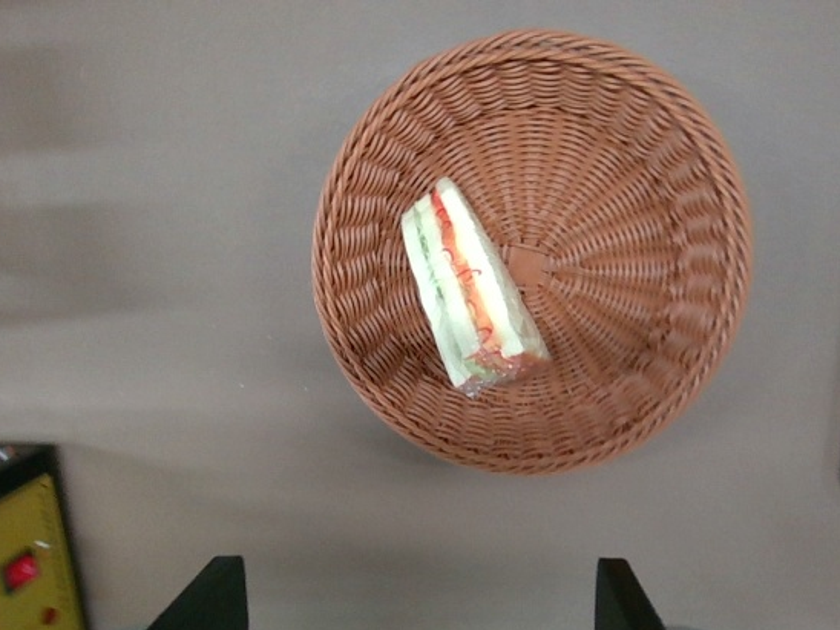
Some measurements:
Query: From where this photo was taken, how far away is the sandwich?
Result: 35.5 centimeters
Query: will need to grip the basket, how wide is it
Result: 29.1 centimeters
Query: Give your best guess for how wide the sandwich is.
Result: 5.6 centimeters
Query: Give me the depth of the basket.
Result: 42.3 centimeters
